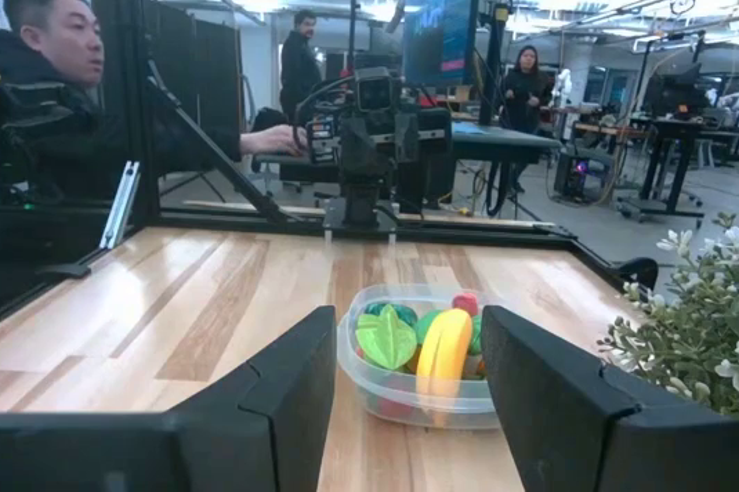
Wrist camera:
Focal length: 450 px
the banana width (real): 33 mm
